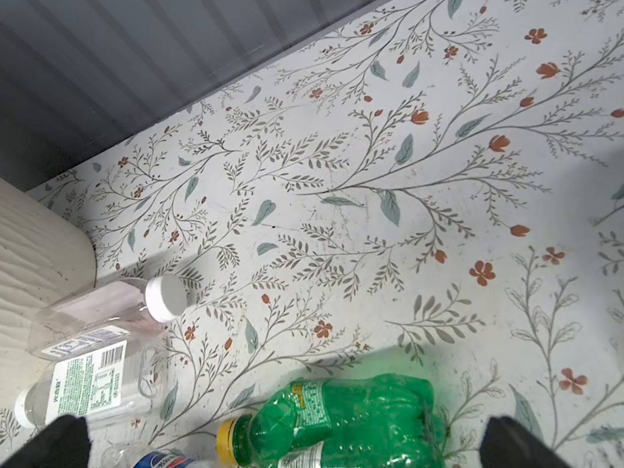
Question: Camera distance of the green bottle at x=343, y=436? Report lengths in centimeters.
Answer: 25.8cm

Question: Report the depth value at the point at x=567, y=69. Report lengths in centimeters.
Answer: 33.9cm

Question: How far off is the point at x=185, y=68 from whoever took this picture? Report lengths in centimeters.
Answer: 53.1cm

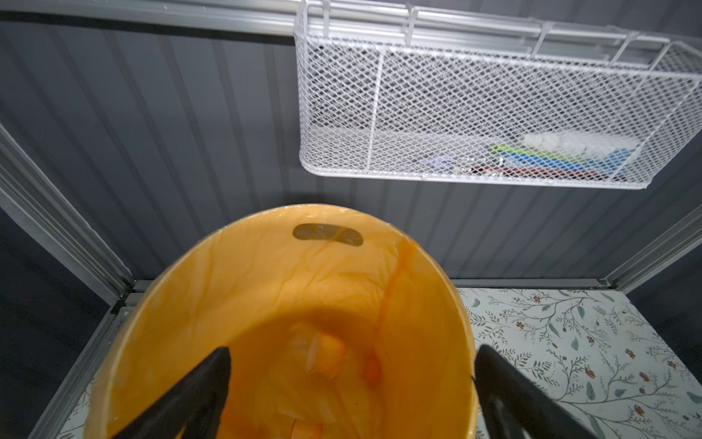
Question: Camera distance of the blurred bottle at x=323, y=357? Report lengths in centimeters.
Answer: 34.8cm

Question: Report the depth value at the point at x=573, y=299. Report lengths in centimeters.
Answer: 57.6cm

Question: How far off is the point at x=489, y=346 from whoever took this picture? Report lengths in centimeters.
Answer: 9.1cm

